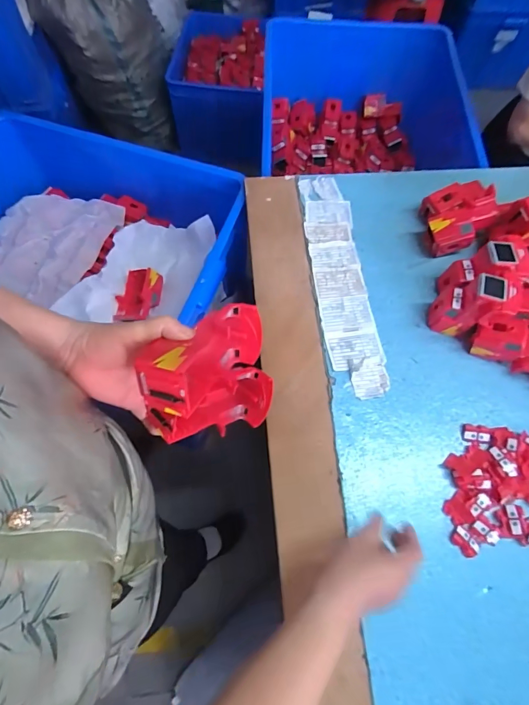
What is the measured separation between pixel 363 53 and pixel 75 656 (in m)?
1.348

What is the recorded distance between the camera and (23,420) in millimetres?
229

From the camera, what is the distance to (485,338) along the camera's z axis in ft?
1.895

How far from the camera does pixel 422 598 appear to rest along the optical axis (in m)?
0.480

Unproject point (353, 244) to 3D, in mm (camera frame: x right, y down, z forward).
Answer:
(164, -199, 697)

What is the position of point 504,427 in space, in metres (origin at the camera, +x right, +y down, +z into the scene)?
(0.357, 0.111, 0.564)

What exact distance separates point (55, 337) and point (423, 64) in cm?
122.1

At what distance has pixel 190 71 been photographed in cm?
151.3

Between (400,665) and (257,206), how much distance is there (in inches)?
28.50

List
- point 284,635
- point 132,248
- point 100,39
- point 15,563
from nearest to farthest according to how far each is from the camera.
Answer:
point 15,563 < point 284,635 < point 132,248 < point 100,39

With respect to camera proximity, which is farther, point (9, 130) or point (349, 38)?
point (349, 38)

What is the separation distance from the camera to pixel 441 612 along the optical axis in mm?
474

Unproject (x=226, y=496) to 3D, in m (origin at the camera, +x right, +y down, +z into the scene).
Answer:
(-0.110, 0.418, 1.103)

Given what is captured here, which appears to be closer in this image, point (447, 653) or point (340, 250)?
point (447, 653)

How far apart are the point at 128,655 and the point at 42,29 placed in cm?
164.8

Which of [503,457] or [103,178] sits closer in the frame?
[503,457]

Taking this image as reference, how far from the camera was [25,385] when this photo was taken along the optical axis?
24.6 centimetres

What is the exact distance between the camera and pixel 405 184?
758 mm

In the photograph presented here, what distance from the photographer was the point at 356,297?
0.656m

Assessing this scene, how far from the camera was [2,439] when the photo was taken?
207 mm

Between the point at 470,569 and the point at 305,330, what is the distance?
15.65 inches

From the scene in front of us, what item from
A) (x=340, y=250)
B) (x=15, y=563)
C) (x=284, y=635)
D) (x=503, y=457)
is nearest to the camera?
(x=15, y=563)

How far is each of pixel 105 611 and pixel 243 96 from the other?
1586mm
